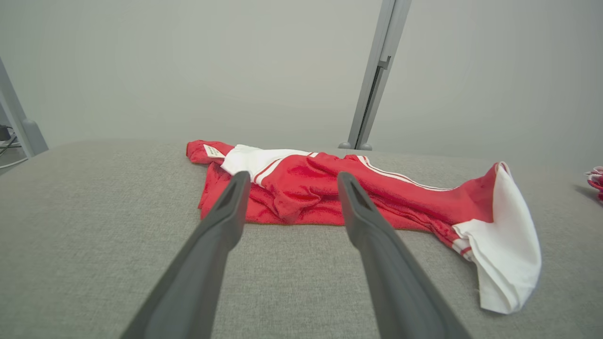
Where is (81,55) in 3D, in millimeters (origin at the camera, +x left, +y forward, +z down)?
(551, 551, -269)

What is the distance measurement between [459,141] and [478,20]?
352mm

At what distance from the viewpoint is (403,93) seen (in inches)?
25.85

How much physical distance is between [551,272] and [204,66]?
71.7 cm

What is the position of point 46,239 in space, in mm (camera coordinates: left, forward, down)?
(230, 196, 70)

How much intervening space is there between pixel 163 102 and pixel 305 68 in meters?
0.40

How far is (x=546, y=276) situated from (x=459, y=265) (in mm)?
95

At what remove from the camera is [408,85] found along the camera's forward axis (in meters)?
0.65

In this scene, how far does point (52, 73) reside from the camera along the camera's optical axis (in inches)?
22.26

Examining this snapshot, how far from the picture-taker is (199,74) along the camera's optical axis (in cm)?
59.5

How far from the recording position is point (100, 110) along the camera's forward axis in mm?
626

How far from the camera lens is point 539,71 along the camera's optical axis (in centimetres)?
63.6

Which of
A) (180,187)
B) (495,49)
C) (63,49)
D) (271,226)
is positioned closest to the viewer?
(271,226)

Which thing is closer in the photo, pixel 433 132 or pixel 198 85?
pixel 198 85

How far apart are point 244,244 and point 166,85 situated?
1.860 feet

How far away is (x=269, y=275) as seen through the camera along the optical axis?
191 mm

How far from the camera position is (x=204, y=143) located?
1.108ft

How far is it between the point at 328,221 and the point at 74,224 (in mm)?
249

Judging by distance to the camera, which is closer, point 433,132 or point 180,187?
point 180,187

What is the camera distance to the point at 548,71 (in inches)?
25.05

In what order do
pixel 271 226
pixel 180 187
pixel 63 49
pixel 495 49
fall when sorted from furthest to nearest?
pixel 495 49 → pixel 63 49 → pixel 180 187 → pixel 271 226

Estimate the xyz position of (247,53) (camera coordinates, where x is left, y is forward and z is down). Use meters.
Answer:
(0.136, 0.579, -0.273)
